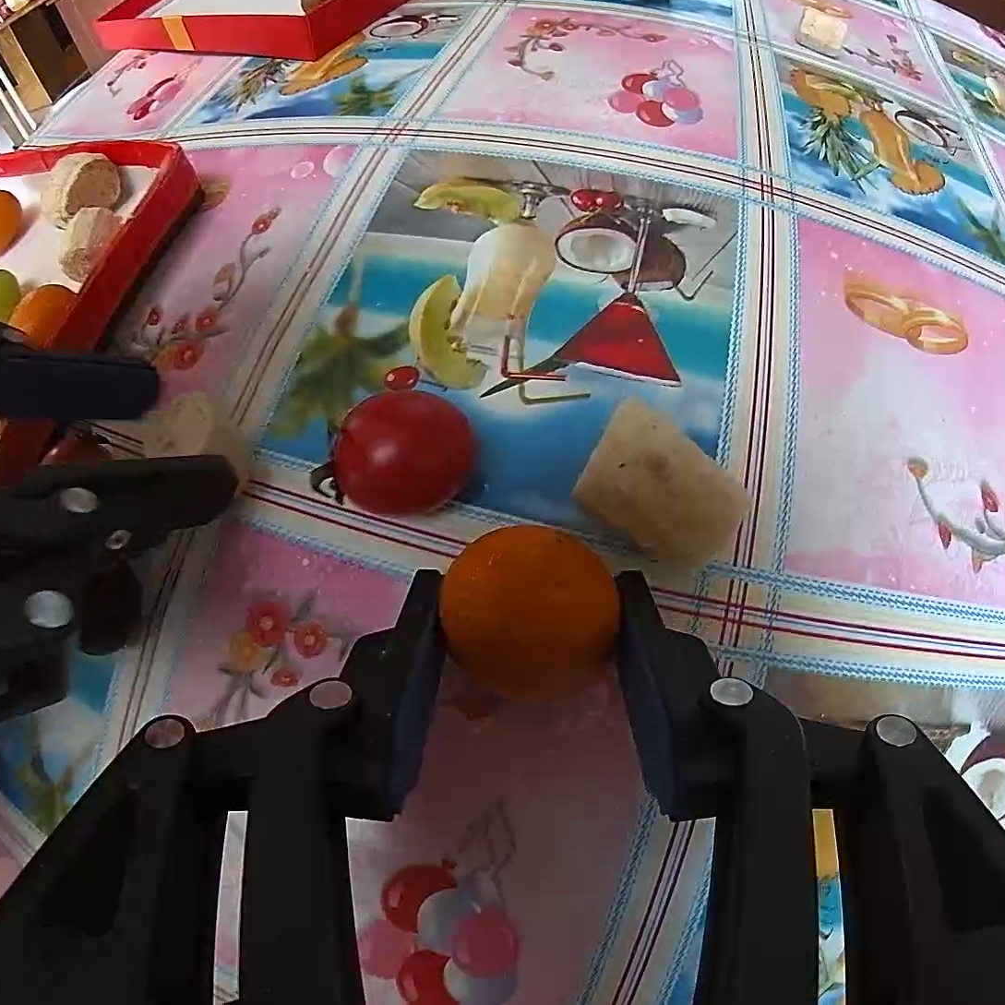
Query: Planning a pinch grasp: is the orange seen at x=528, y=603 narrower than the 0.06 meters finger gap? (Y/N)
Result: Y
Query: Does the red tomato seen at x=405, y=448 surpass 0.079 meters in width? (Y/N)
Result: N
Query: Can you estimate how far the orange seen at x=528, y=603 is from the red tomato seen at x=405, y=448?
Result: ~0.044 meters
